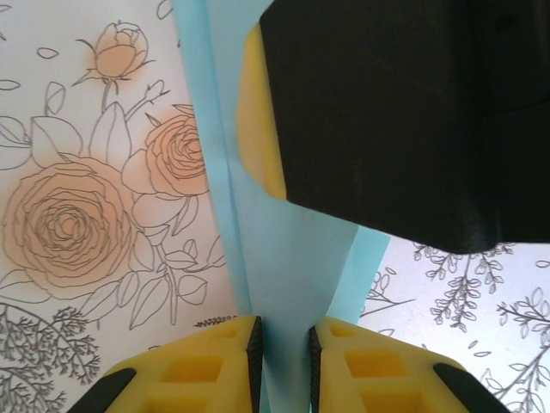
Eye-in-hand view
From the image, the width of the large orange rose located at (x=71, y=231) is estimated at 39 millimetres.
